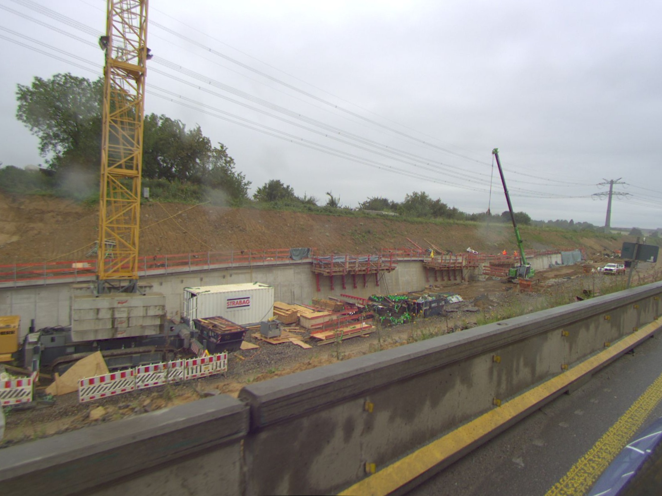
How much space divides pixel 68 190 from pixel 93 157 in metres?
12.8

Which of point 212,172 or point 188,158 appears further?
point 212,172

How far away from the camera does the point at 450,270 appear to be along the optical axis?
198ft

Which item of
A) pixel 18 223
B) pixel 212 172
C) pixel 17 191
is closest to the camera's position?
pixel 18 223

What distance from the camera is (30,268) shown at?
2869 cm

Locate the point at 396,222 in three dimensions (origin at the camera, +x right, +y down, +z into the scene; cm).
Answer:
(1079, -400, 6816)

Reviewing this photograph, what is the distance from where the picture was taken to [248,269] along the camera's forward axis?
37726mm

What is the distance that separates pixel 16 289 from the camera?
26.2m

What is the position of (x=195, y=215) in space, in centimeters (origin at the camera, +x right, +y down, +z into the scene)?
(-1465, -333, 4357)

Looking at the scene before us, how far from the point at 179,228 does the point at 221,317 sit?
18.2 metres

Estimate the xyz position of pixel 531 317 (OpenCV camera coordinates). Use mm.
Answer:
(3601, 1212, 7623)

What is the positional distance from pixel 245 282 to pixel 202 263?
5.47m

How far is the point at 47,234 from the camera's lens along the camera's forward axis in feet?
106

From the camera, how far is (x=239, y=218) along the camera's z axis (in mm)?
46822

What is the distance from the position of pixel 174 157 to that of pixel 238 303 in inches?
1411

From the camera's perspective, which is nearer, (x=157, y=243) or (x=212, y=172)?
(x=157, y=243)

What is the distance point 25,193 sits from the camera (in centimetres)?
4392

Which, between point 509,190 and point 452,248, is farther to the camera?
point 452,248

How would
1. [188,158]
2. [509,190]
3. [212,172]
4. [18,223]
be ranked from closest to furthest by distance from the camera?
[18,223], [509,190], [188,158], [212,172]

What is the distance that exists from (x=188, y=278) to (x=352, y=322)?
1404 cm

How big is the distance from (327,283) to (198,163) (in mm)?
30935

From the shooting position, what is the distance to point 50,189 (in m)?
47.0

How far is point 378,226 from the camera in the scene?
63.2m
